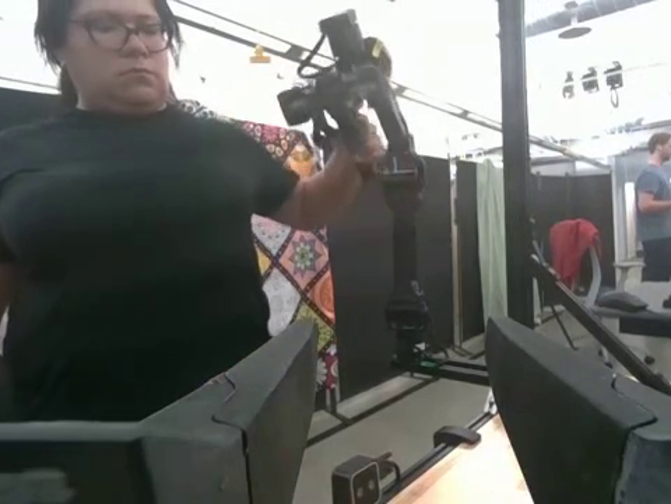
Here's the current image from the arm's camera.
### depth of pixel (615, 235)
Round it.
3.5m

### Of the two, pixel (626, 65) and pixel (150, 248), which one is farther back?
pixel (626, 65)

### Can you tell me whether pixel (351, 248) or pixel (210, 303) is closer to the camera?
pixel (210, 303)

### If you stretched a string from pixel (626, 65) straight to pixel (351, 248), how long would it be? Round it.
2.9m

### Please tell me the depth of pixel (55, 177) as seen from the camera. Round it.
0.5m

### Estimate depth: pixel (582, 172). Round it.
3.6m

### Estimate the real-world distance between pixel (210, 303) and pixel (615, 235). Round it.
3.8m

